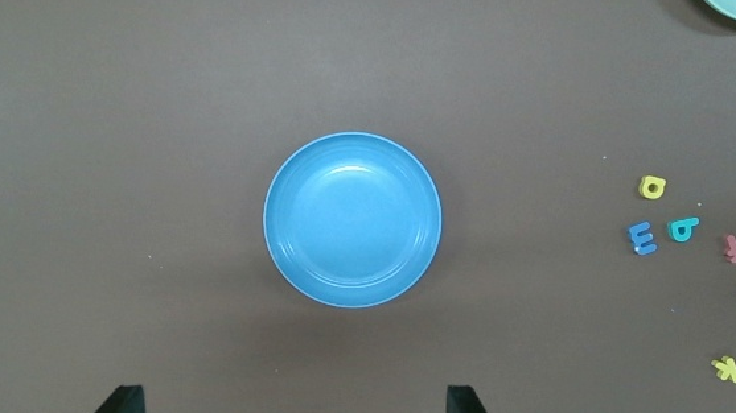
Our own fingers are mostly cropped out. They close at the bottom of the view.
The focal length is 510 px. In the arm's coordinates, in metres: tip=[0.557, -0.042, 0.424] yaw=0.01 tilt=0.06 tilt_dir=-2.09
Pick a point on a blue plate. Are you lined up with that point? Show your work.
Blue plate: at (353, 219)
Spot straight below the gripper: (331, 207)
Gap right in the picture ≈ 0.024 m
Gap up in the picture ≈ -0.015 m
Picture right, in the arm's axes = (cos(yaw), sin(yaw)) = (cos(0.01), sin(0.01)) = (1.000, 0.010)
Picture up, in the arm's axes = (-sin(yaw), cos(yaw)) = (-0.010, 1.000)
Move = gap right × picture right + gap up × picture up = 0.024 × (1.000, 0.010) + (-0.015) × (-0.010, 1.000) = (0.024, -0.015) m
New position = tip + move = (0.557, -0.042) + (0.024, -0.015) = (0.581, -0.057) m
Length of the move = √(0.024² + (-0.015)²) = 0.028 m
Lined up (within 0.02 m)? 0.028 ≥ 0.02, so no
